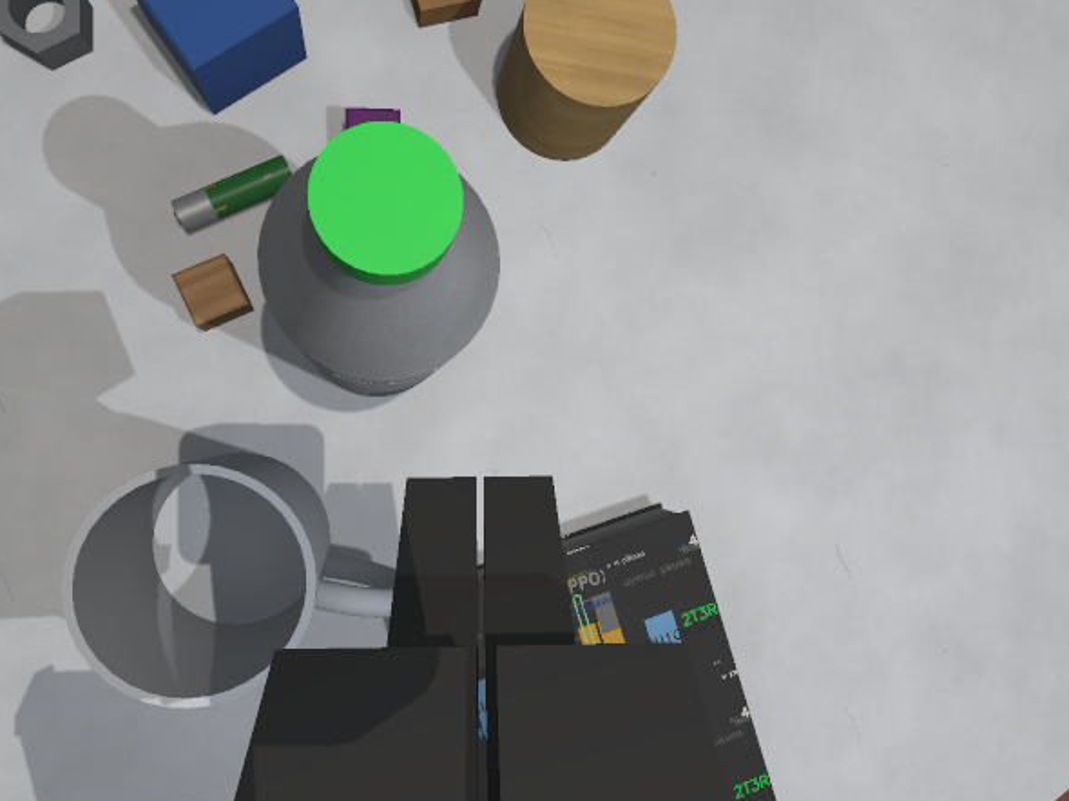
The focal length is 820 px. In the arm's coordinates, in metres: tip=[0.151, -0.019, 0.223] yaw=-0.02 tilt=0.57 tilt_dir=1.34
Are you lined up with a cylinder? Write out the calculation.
Cylinder: at (584, 53)
Spot straight below the gripper: (408, 462)
Gap right in the picture ≈ 0.065 m
Gap up in the picture ≈ 0.156 m
Picture right, in the arm's axes = (cos(yaw), sin(yaw)) = (cos(-0.02), sin(-0.02)) = (1.000, -0.020)
Picture up, in the arm's axes = (-sin(yaw), cos(yaw)) = (0.020, 1.000)
Move = gap right × picture right + gap up × picture up = 0.065 × (1.000, -0.020) + 0.156 × (0.020, 1.000) = (0.068, 0.155) m
New position = tip + move = (0.151, -0.019) + (0.068, 0.155) = (0.219, 0.136) m
Length of the move = √(0.068² + 0.155²) = 0.169 m
Lined up (within 0.02 m)? 0.169 ≥ 0.02, so no
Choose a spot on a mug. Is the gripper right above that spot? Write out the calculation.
Mug: at (207, 579)
Spot straight below the gripper: (408, 462)
Gap right in the picture ≈ -0.085 m
Gap up in the picture ≈ -0.047 m
Picture right, in the arm's axes = (cos(yaw), sin(yaw)) = (cos(-0.02), sin(-0.02)) = (1.000, -0.020)
Picture up, in the arm's axes = (-sin(yaw), cos(yaw)) = (0.020, 1.000)
Move = gap right × picture right + gap up × picture up = -0.085 × (1.000, -0.020) + (-0.047) × (0.020, 1.000) = (-0.086, -0.045) m
New position = tip + move = (0.151, -0.019) + (-0.086, -0.045) = (0.065, -0.064) m
Length of the move = √((-0.086)² + (-0.045)²) = 0.097 m
Lined up (within 0.02 m)? 0.097 ≥ 0.02, so no
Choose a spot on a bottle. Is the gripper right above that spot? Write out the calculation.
Bottle: at (381, 238)
Spot straight below the gripper: (408, 462)
Gap right in the picture ≈ -0.015 m
Gap up in the picture ≈ 0.054 m
Picture right, in the arm's axes = (cos(yaw), sin(yaw)) = (cos(-0.02), sin(-0.02)) = (1.000, -0.020)
Picture up, in the arm's axes = (-sin(yaw), cos(yaw)) = (0.020, 1.000)
Move = gap right × picture right + gap up × picture up = -0.015 × (1.000, -0.020) + 0.054 × (0.020, 1.000) = (-0.014, 0.054) m
New position = tip + move = (0.151, -0.019) + (-0.014, 0.054) = (0.137, 0.035) m
Length of the move = √((-0.014)² + 0.054²) = 0.056 m
Lined up (within 0.02 m)? 0.056 ≥ 0.02, so no
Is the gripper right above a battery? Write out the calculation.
Battery: at (231, 194)
Spot straight below the gripper: (408, 462)
Gap right in the picture ≈ -0.072 m
Gap up in the picture ≈ 0.114 m
Picture right, in the arm's axes = (cos(yaw), sin(yaw)) = (cos(-0.02), sin(-0.02)) = (1.000, -0.020)
Picture up, in the arm's axes = (-sin(yaw), cos(yaw)) = (0.020, 1.000)
Move = gap right × picture right + gap up × picture up = -0.072 × (1.000, -0.020) + 0.114 × (0.020, 1.000) = (-0.070, 0.115) m
New position = tip + move = (0.151, -0.019) + (-0.070, 0.115) = (0.081, 0.096) m
Length of the move = √((-0.070)² + 0.115²) = 0.135 m
Lined up (within 0.02 m)? 0.135 ≥ 0.02, so no
